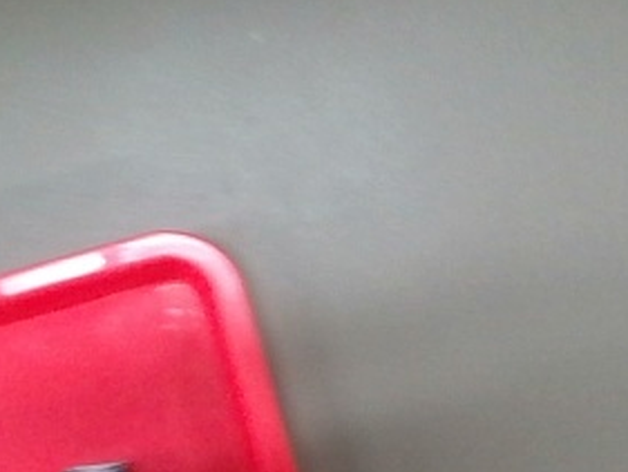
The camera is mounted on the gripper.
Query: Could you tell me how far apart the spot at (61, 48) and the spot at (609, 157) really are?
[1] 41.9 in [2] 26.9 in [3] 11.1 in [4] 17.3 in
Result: 3
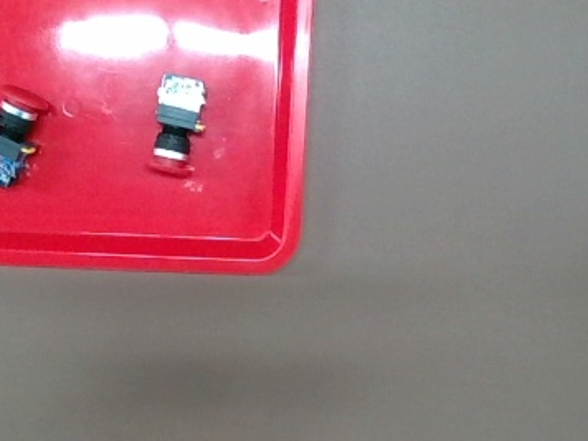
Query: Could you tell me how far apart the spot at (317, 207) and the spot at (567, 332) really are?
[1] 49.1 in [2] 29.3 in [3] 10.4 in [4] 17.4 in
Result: 3
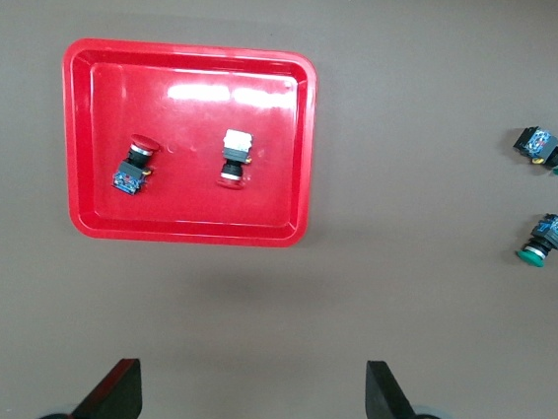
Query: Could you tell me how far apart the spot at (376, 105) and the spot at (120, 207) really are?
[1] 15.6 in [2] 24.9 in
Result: 1
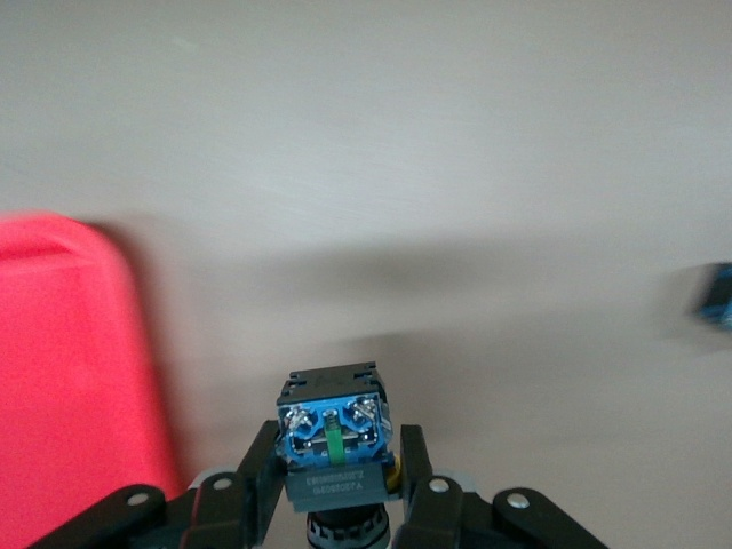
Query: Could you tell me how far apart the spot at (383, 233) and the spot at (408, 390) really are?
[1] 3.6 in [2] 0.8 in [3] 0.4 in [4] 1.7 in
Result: 1
